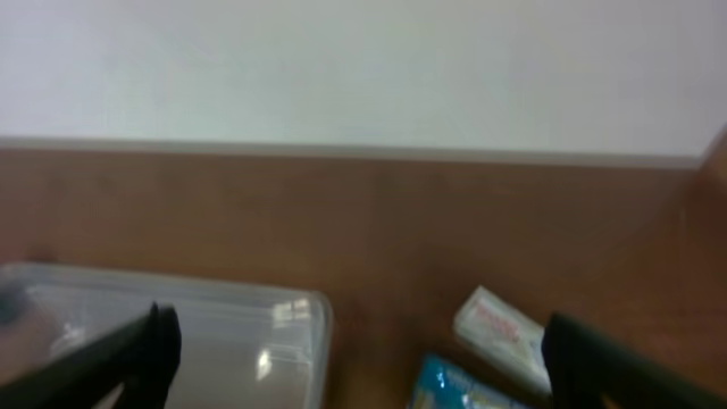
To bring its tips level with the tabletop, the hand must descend 28.2 cm.
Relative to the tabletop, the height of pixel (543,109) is 9.3 cm.
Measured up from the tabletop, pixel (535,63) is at 16.4 cm.
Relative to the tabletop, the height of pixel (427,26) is 21.3 cm.
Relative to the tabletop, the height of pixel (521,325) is 3.3 cm.
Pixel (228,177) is 0.0 cm above the tabletop.
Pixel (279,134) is 3.6 cm above the tabletop.
